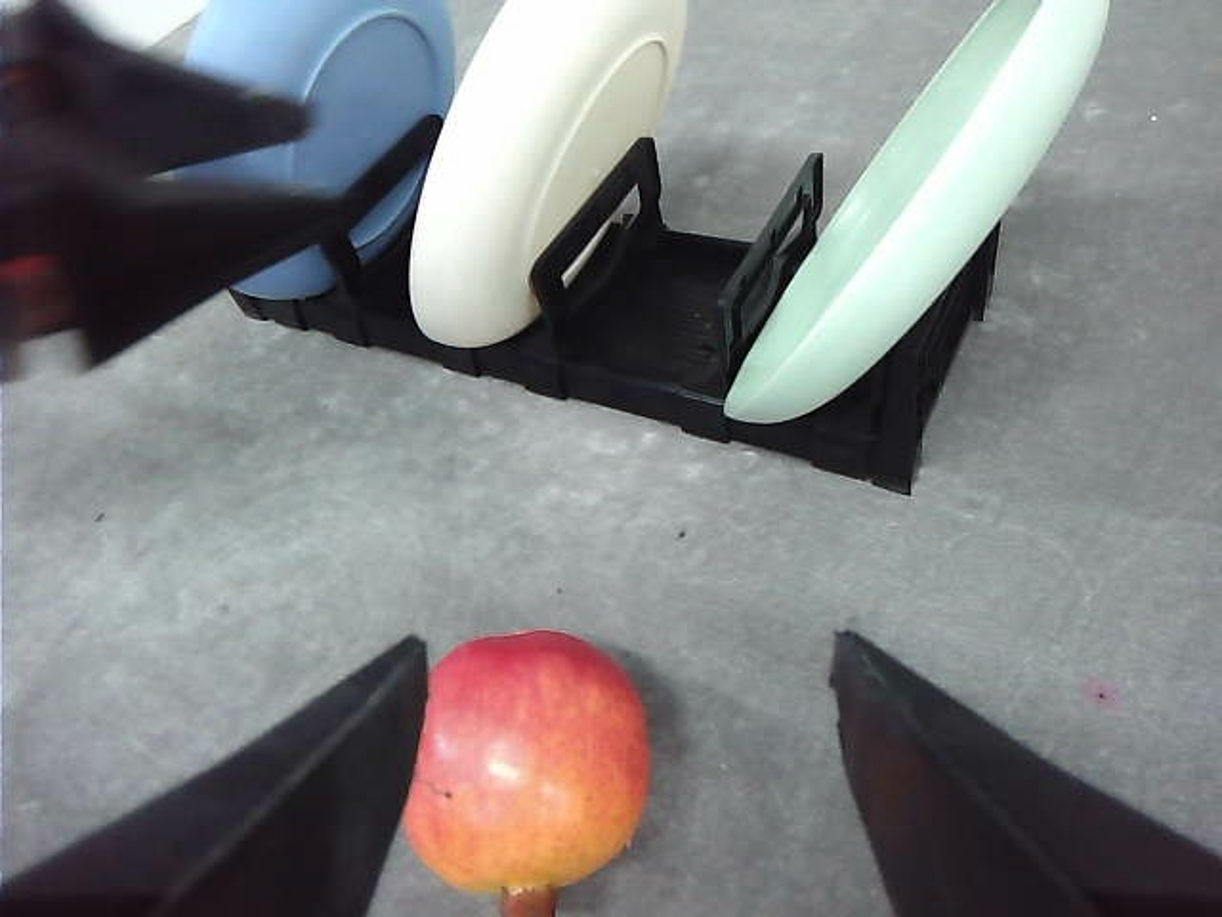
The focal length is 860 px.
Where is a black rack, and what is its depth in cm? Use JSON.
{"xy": [652, 333], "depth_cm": 42.9}
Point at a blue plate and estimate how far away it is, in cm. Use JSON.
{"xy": [371, 62], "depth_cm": 41.0}
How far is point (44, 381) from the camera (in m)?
0.52
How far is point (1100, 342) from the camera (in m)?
0.38
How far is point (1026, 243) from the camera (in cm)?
42.3
